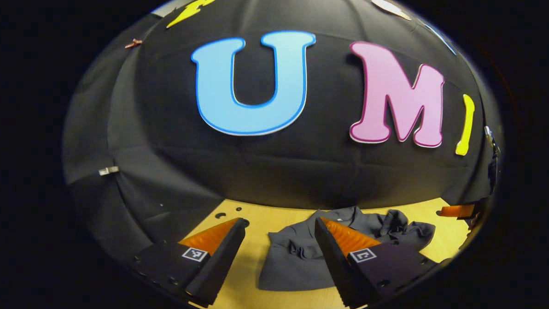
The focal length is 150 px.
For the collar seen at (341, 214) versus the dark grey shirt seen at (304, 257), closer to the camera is the dark grey shirt.
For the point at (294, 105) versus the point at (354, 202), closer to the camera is the point at (294, 105).
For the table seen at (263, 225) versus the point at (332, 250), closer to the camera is the point at (332, 250).
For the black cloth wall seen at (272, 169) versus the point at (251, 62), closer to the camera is the point at (251, 62).
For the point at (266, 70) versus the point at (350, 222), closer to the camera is the point at (266, 70).
